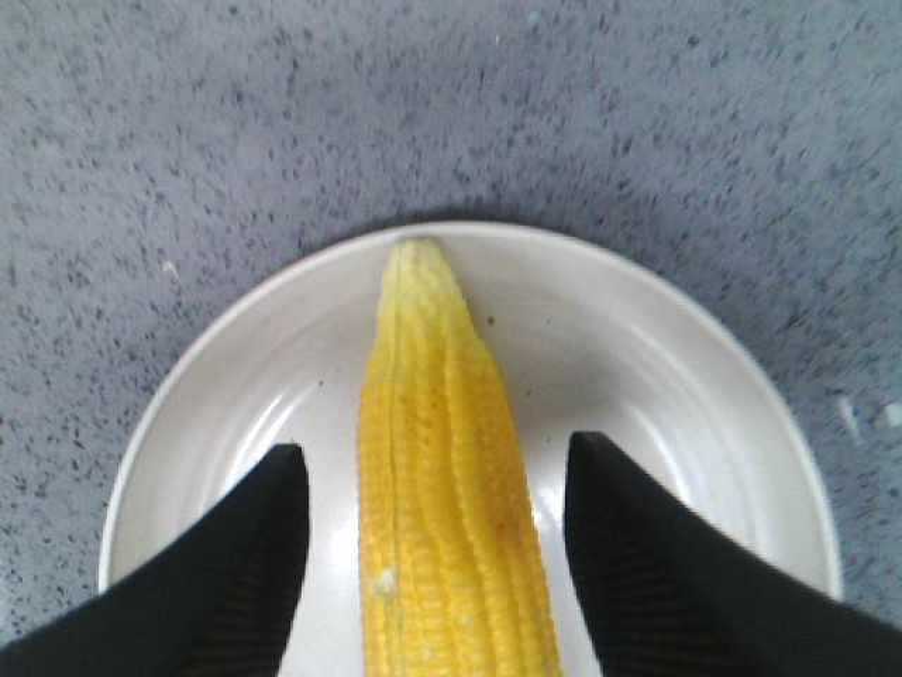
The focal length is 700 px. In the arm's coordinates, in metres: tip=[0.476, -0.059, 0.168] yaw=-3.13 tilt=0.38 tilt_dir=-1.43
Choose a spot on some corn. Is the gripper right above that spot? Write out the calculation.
Corn: pixel (453, 574)
Spot straight below the gripper: (441, 439)
Offset right in the image ≈ 0.004 m
Offset up in the image ≈ -0.027 m
Image right, in the arm's axes = (cos(yaw), sin(yaw)) = (cos(-3.13), sin(-3.13)) = (-1.000, -0.012)
Image up, in the arm's axes = (-sin(yaw), cos(yaw)) = (0.012, -1.000)
Move = offset right × image right + offset up × image up = 0.004 × (-1.000, -0.012) + (-0.027) × (0.012, -1.000) = (-0.004, 0.027) m
Target = tip + move = (0.476, -0.059) + (-0.004, 0.027) = (0.472, -0.032) m
Length of the move = √((-0.004)² + 0.027²) = 0.027 m
Lined up (within 0.02 m)? 0.027 ≥ 0.02, so no
